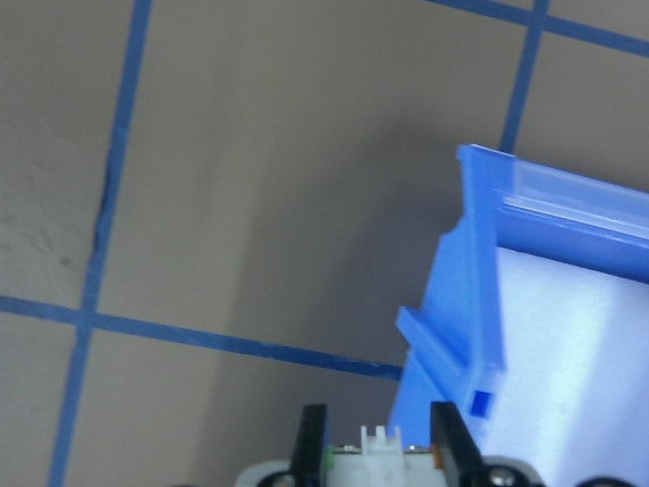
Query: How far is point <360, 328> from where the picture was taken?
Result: Approximately 343 mm.
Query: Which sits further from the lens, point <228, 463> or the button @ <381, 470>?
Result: I'd go with point <228, 463>.
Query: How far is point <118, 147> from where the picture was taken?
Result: It's roughly 321 mm from the lens.
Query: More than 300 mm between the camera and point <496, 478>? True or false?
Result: False
